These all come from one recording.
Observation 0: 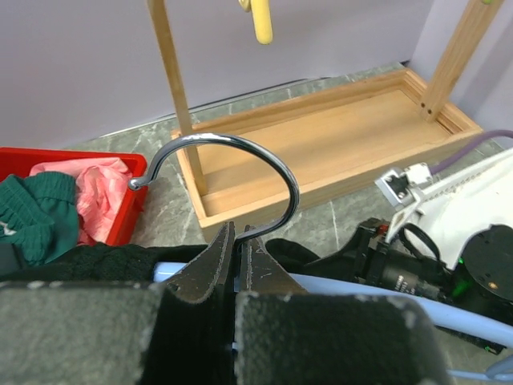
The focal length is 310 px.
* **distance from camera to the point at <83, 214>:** 18.8 inches
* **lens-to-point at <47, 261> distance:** 16.1 inches
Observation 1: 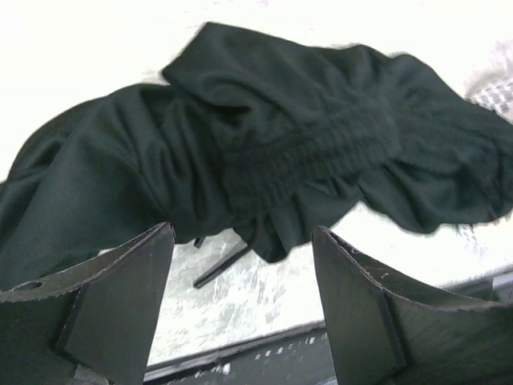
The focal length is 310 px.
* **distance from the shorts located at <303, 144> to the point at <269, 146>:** 0.9 inches
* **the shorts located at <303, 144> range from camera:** 7.4 inches
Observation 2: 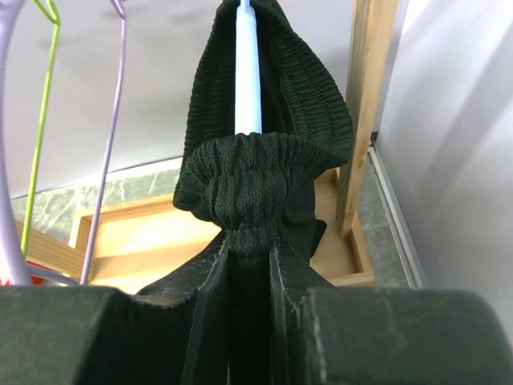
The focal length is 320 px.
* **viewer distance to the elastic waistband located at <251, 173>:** 4.8 inches
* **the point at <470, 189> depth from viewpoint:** 15.1 inches
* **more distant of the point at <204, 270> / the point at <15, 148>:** the point at <15, 148>
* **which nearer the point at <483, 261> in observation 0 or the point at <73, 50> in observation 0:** the point at <483, 261> in observation 0
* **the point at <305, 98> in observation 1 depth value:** 7.0 inches
